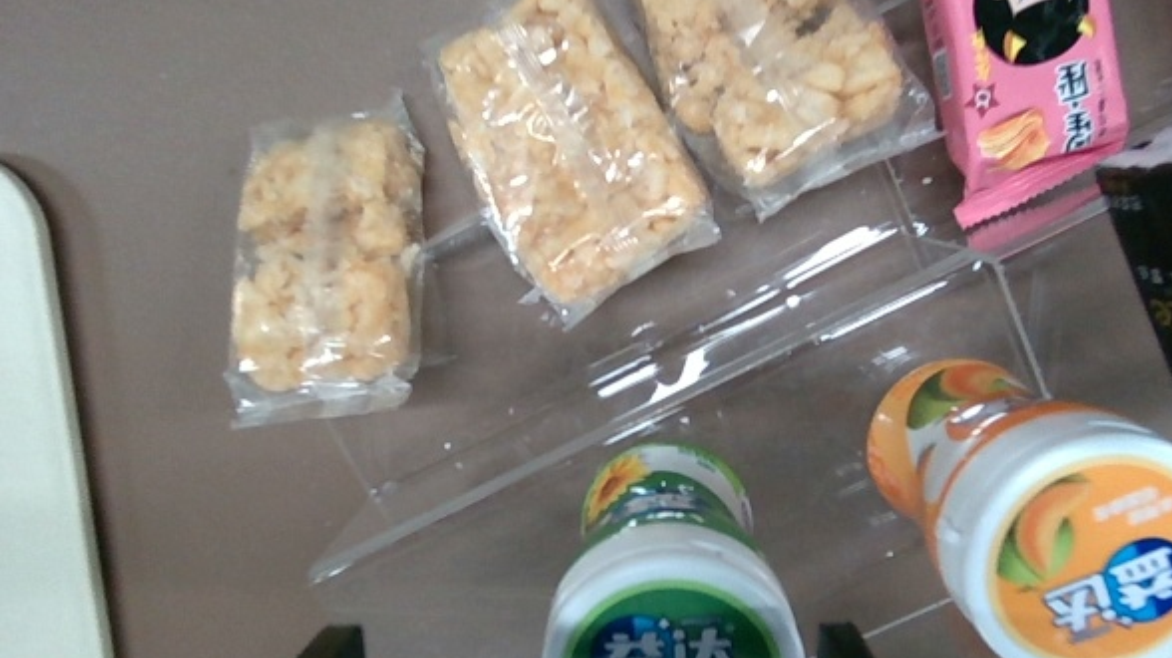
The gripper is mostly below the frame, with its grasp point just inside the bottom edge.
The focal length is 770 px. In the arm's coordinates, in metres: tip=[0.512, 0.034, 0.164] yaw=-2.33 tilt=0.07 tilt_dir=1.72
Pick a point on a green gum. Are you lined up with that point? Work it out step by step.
Green gum: pixel (672, 643)
Where the gripper would land: (598, 631)
Error right in the picture ≈ 0.014 m
Error up in the picture ≈ -0.002 m
Picture right, in the arm's axes = (cos(yaw), sin(yaw)) = (cos(-2.33), sin(-2.33)) = (-0.688, -0.725)
Picture up, in the arm's axes = (-sin(yaw), cos(yaw)) = (0.725, -0.688)
Move = error right * picture right + error up * picture up = 0.014 * (-0.688, -0.725) + (-0.002) * (0.725, -0.688) = (-0.011, -0.009) m
Goal = tip + move = (0.512, 0.034) + (-0.011, -0.009) = (0.501, 0.025) m
Distance to move = sqrt((-0.011)^2 + (-0.009)^2) = 0.014 m
Lined up (within 0.02 m)? 0.014 < 0.02, so yes
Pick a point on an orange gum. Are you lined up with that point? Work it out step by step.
Orange gum: pixel (1055, 517)
Where the gripper would land: (598, 631)
Error right in the picture ≈ 0.088 m
Error up in the picture ≈ 0.023 m
Picture right, in the arm's axes = (cos(yaw), sin(yaw)) = (cos(-2.33), sin(-2.33)) = (-0.688, -0.725)
Picture up, in the arm's axes = (-sin(yaw), cos(yaw)) = (0.725, -0.688)
Move = error right * picture right + error up * picture up = 0.088 * (-0.688, -0.725) + 0.023 * (0.725, -0.688) = (-0.044, -0.080) m
Goal = tip + move = (0.512, 0.034) + (-0.044, -0.080) = (0.468, -0.046) m
Distance to move = sqrt((-0.044)^2 + (-0.080)^2) = 0.091 m
Lined up (within 0.02 m)? 0.091 >= 0.02, so no
